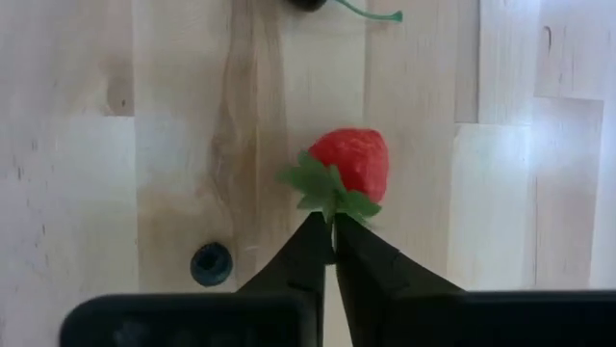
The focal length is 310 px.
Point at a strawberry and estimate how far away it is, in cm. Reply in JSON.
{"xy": [339, 173], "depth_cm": 11.7}
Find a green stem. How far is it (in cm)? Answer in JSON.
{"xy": [395, 17], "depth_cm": 13.3}
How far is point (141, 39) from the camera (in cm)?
11.1
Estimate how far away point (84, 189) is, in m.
0.11
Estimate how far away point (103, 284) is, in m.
0.12
